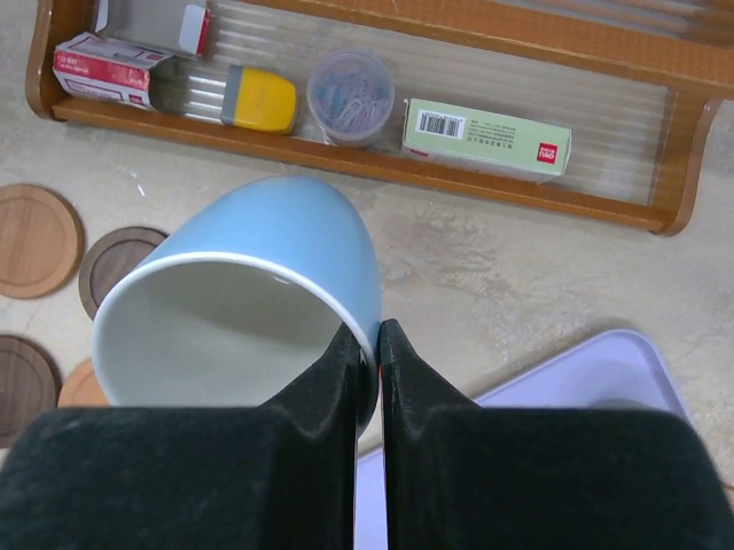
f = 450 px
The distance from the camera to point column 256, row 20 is 36 cm.
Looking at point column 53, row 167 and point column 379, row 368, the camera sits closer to point column 379, row 368.
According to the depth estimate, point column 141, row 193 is 36 cm from the camera.
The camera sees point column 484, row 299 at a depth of 37 cm.
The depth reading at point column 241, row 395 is 17 cm.
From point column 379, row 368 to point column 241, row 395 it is 7 cm.
